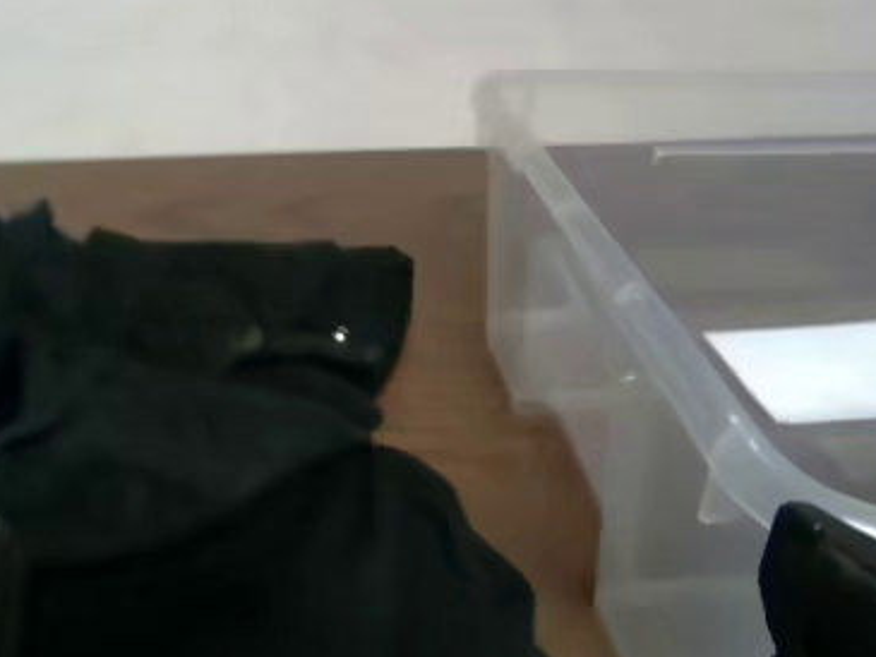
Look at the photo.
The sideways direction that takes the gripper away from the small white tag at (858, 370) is left.
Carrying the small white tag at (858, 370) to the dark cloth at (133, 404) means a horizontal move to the left in the frame.
